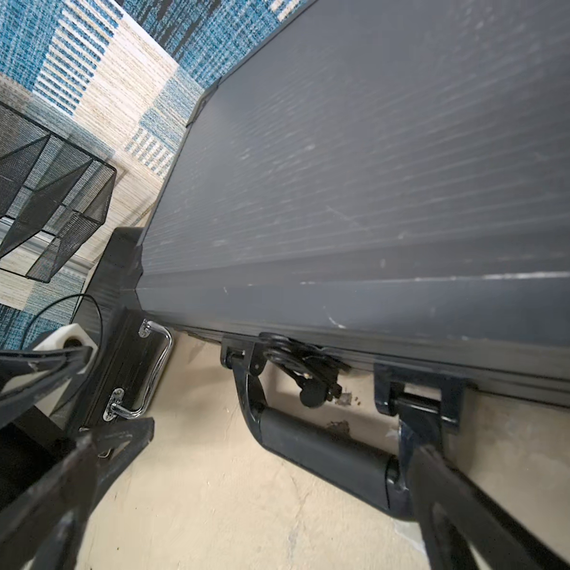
> What is the depth value of the black latch at x=302, y=364? Measure in millimetres. A rough figure will do.
164 mm
> side-to-side offset of the black latch at x=302, y=364 from fingertips
Measure in millimetres. A rough figure will do.
23 mm right
